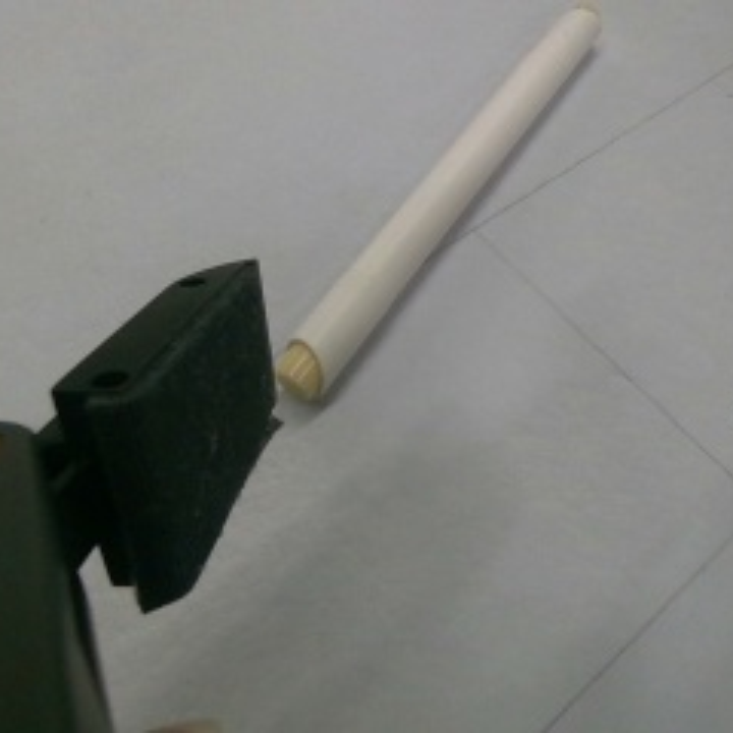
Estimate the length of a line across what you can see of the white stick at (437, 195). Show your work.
True size: about 1.3 cm
Endpoints: (419, 181), (462, 215)
Size in the image = sqrt((462 - 419)^2 + (215 - 181)^2) = 55 px
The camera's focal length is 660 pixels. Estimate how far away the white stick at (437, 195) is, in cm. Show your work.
Depth = focal length * true size / size in the image = 660 * 1.3 / 55 = 15.6 cm
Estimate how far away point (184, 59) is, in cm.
19.1
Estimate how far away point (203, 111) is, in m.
0.182
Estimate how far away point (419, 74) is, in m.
0.193
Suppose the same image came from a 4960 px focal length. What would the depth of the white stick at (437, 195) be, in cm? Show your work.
Depth = focal length * true size / size in the image = 4960 * 1.3 / 55 = 117.2 cm
